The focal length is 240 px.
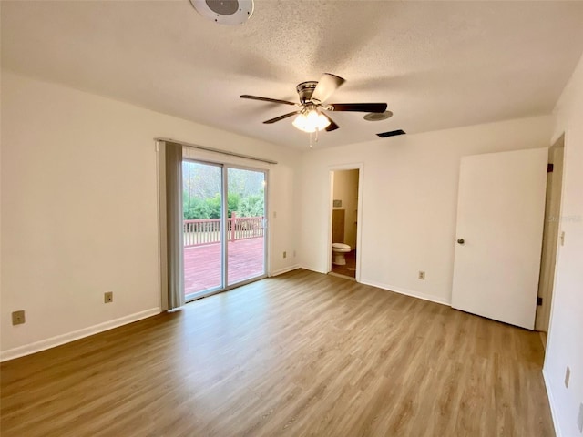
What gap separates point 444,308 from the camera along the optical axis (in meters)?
3.14

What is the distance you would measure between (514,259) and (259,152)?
3.61m

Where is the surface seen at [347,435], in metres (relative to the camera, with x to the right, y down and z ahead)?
(0.33, 1.27, 1.40)

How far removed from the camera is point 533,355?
218 centimetres

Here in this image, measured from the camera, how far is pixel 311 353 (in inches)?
84.6

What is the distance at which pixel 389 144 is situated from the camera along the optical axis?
366 cm

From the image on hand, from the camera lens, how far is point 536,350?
2260mm

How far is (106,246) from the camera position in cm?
247

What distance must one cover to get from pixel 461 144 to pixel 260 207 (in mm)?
3034

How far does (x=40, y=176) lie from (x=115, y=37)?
146cm

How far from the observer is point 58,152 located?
2160 millimetres

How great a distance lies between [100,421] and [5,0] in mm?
2379

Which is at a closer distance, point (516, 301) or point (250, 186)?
point (516, 301)

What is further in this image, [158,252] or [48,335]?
[158,252]

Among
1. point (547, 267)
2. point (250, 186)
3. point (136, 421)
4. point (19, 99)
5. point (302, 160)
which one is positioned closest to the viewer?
point (136, 421)

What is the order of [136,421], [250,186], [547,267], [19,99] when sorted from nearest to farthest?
1. [136,421]
2. [19,99]
3. [547,267]
4. [250,186]

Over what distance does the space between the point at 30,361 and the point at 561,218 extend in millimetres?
4454

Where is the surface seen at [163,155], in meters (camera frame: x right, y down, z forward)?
(-1.49, -0.74, 2.79)

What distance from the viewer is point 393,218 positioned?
369cm

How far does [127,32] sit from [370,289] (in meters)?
3.94

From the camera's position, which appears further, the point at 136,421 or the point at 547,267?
the point at 547,267

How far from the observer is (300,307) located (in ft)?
10.1

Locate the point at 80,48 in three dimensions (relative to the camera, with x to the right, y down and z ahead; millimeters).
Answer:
(-1412, -1138, 1601)
